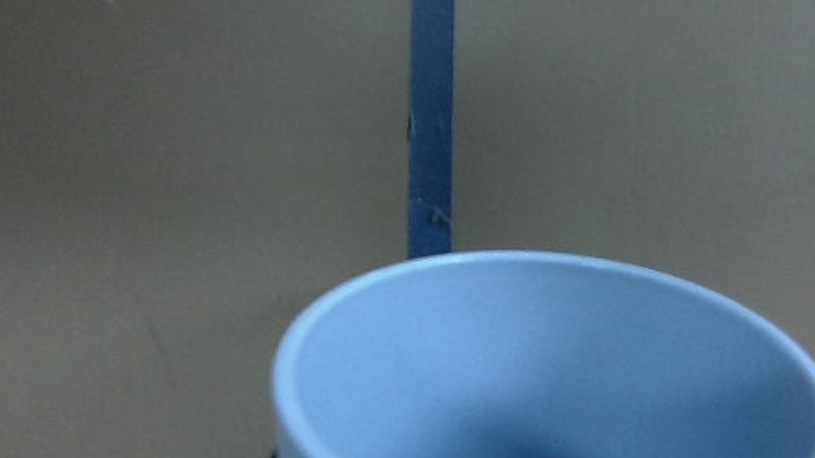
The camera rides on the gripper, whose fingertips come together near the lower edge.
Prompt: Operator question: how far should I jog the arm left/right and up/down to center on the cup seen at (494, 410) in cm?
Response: left by 0.6 centimetres / up by 1.5 centimetres

